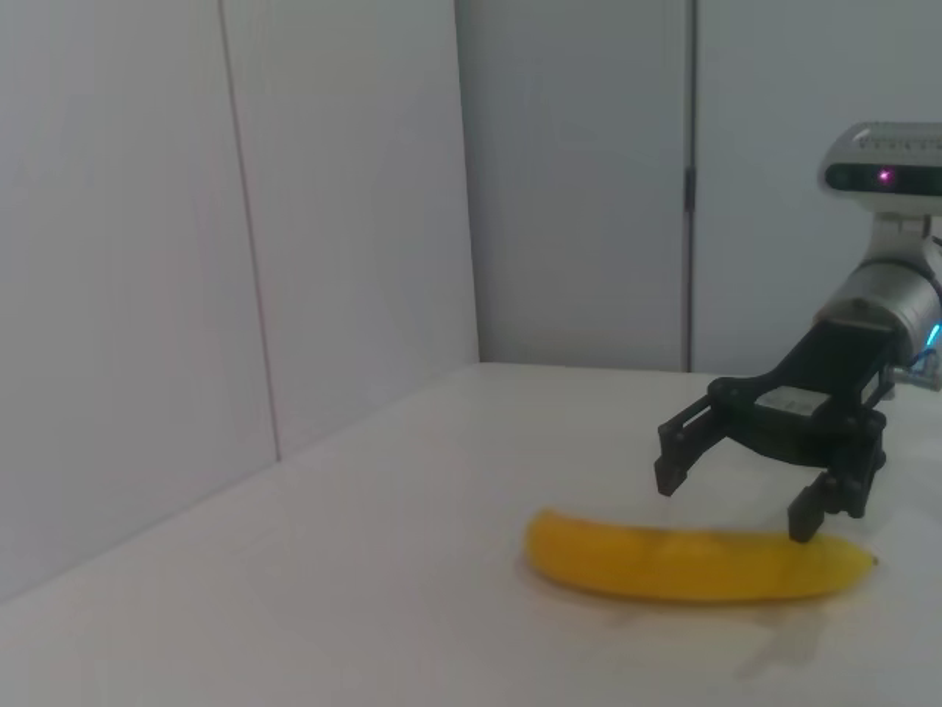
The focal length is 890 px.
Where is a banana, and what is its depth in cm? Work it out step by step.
Pixel: (620, 560)
Edges: (526, 549), (862, 578)
Size in the image = √((862 - 526)² + (578 - 549)²) = 337 px
Physical size ≈ 18.1 cm
Distance = focal length · physical size / size in the image = 890 · 18.1 / 337 = 47.8 cm
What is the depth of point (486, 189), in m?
1.032
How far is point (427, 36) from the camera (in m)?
0.924
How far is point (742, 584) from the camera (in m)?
0.470
